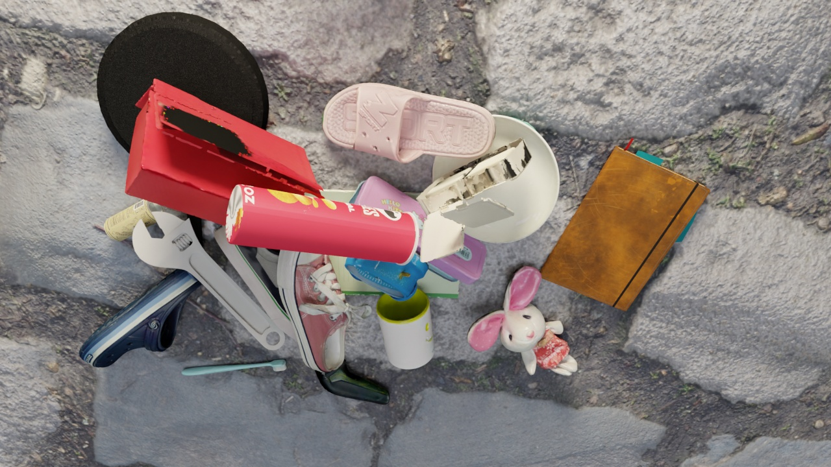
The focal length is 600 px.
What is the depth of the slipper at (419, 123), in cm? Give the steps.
Edge pixels: (325, 107), (491, 143)
Physical span across the view ≈ 22.8 cm
Span in pixels = √((491 - 325)² + (143 - 107)²) = 170 px
Distance from the camera = focal length × physical span / span in pixels = 600 × 22.8 / 170 = 80.5 cm
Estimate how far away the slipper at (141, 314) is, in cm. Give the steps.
Edge pixels: (88, 363), (199, 281)
Physical span across the view ≈ 21.4 cm
Span in pixels = √((199 - 88)² + (363 - 281)²) = 138 px
Distance from the camera = focal length × physical span / span in pixels = 600 × 21.4 / 138 = 93.0 cm
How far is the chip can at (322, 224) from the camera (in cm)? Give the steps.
Edge pixels: (226, 212), (419, 235)
Physical span across the view ≈ 23.3 cm
Span in pixels = √((419 - 226)² + (235 - 212)²) = 194 px
Distance from the camera = focal length × physical span / span in pixels = 600 × 23.3 / 194 = 72.1 cm
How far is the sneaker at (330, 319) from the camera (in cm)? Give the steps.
Edge pixels: (291, 251), (334, 370)
Physical span across the view ≈ 19.0 cm
Span in pixels = √((334 - 291)² + (370 - 251)²) = 127 px
Distance from the camera = focal length × physical span / span in pixels = 600 × 19.0 / 127 = 89.8 cm
